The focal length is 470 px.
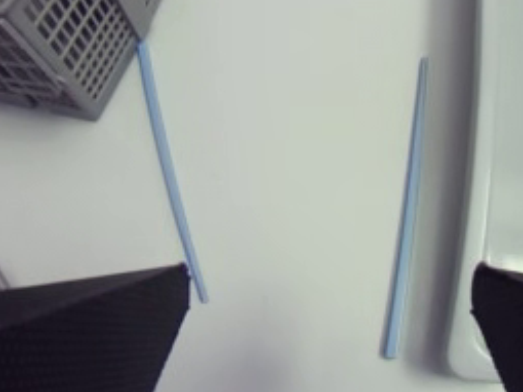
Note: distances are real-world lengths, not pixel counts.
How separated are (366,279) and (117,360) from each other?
178mm

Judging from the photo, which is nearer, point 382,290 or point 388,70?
point 382,290

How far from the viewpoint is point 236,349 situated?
234 millimetres

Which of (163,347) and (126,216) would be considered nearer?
(163,347)

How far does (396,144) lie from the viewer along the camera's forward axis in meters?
0.25

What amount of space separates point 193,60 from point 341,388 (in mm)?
218

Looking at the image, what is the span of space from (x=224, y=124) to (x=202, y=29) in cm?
7.8

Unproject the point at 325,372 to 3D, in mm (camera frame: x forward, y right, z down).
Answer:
(223, 30, 89)

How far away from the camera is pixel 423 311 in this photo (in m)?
0.22

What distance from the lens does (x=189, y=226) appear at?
0.26 metres

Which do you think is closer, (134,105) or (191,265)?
(191,265)

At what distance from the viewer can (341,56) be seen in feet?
0.92

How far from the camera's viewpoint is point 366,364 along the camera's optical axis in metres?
0.22

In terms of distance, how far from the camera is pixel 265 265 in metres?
0.25

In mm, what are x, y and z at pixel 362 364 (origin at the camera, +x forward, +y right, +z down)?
(221, 48, 86)

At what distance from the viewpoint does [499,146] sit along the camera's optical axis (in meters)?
0.24

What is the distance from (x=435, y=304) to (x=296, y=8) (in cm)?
20.8
